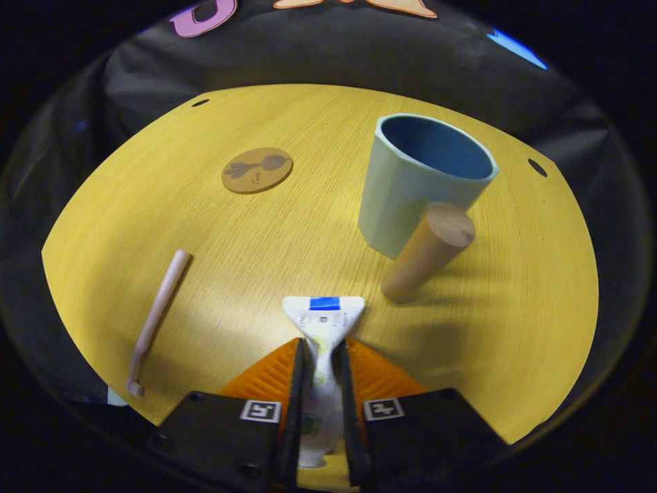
The range from the camera to the round brown coaster near x=256, y=170 is 24 cm.
The range from the camera to the white toothpaste tube near x=324, y=322 is 14 cm.
The range from the camera to the yellow desktop near x=293, y=233 is 20 cm.
The range from the camera to the pale pink toothbrush near x=157, y=316 is 15 cm.
The range from the camera to the spot at x=395, y=398 is 6 cm.
The range from the camera to the light blue cup near x=420, y=179 is 10 cm.
